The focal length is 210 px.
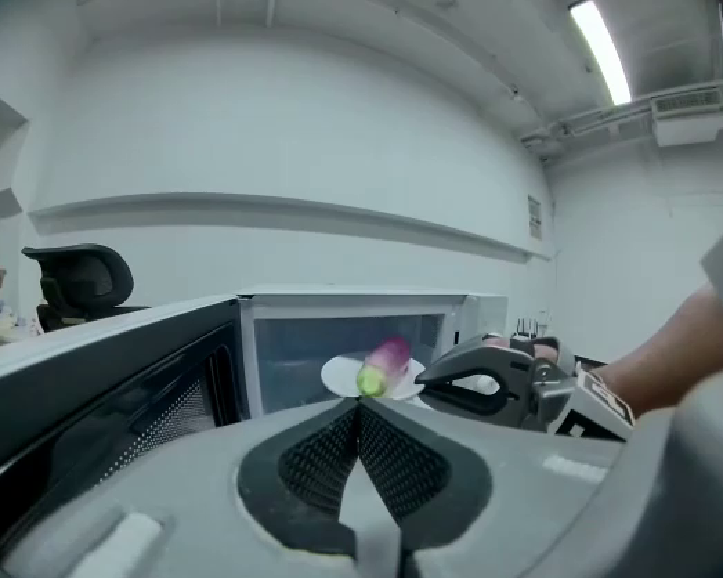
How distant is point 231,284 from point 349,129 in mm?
1273

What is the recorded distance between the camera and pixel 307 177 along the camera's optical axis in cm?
116.2

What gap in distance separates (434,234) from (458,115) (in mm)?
1328

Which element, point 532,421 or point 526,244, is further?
point 526,244

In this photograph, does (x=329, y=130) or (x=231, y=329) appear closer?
(x=231, y=329)

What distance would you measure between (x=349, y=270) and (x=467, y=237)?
4.063 feet

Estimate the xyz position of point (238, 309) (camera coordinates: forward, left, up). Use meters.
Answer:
(0.205, 0.132, -0.021)

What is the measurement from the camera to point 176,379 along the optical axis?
0.098 m

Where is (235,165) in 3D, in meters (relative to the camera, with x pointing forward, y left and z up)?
(0.995, 0.717, 0.713)

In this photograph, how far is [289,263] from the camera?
127.7 cm

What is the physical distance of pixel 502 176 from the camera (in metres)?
1.937

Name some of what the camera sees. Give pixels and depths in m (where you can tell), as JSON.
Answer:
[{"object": "eggplant", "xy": [383, 364], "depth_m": 0.193}, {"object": "plate", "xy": [337, 376]}]

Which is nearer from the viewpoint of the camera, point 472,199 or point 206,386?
point 206,386

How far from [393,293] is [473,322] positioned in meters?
0.151

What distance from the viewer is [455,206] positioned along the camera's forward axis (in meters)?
1.636

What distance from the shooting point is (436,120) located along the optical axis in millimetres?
1530

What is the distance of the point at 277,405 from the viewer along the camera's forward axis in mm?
316

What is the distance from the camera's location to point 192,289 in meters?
1.053
